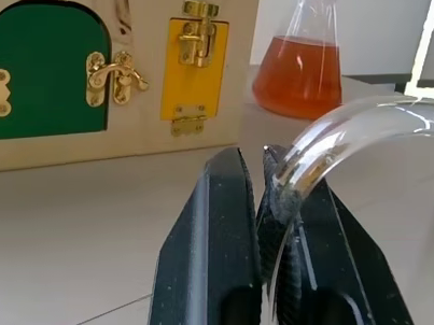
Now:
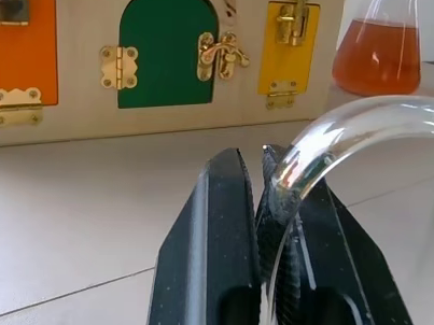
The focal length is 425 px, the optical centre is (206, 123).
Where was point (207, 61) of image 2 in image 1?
[97, 85]
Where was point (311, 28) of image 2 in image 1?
[220, 47]
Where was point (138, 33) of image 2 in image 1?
[9, 53]
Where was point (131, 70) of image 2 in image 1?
[3, 96]
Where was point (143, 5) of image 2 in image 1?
[15, 20]
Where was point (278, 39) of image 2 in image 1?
[182, 59]
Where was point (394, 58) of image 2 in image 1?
[315, 76]
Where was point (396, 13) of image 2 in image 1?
[316, 30]
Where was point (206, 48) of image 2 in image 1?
[96, 70]
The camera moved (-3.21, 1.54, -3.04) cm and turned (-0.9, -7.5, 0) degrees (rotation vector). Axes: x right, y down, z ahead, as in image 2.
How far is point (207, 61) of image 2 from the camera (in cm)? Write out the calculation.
Match in image 1: (97, 85)
Lens distortion: small
With the camera's turn undone = (97, 85) rotated by (0.9, 7.5, 0) degrees = (155, 79)
Parallax in x = 155 - 207 = -52 px
Pixels from centre = 155 - 206 = -51 px
Depth = (focal length × move right - pixels from centre × move ahead) / parallax = (425 × (-3.21) - (-51) × (-3.04)) / (-52) = (-1364.25 - 155.04) / (-52) = -1519.29 / (-52) = 29.2 cm
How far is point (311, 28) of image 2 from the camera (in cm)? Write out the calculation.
Match in image 1: (220, 47)
Lens distortion: small
With the camera's turn undone = (220, 47) rotated by (0.9, 7.5, 0) degrees = (276, 39)
Parallax in x = 276 - 311 = -35 px
Pixels from centre = 276 - 206 = 70 px
Depth = (focal length × move right - pixels from centre × move ahead) / parallax = (425 × (-3.21) - 70 × (-3.04)) / (-35) = (-1364.25 - (-212.8)) / (-35) = -1151.45 / (-35) = 32.9 cm
